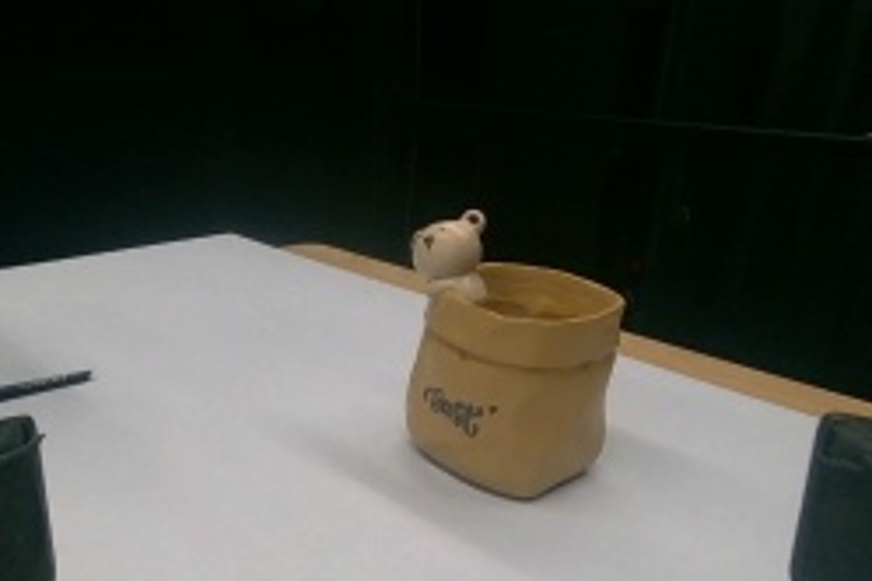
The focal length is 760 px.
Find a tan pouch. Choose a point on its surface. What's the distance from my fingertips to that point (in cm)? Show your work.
Where the fingertips would meet: at (409, 432), depth ≈ 11.2 cm
Tan pouch: at (513, 369), depth ≈ 28.6 cm
Forward = object depth − fingertip depth = 28.6 − 11.2 = 17.4 cm
Right of the fingertips ≈ 5.3 cm
Down from the fingertips ≈ -1.4 cm
Distance = √(forward² + right² + down²) = √(17.4² + 5.3² + (-1.4)²) = 18.2 cm
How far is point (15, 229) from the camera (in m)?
1.128
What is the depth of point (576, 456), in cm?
31.0
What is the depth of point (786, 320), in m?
1.952
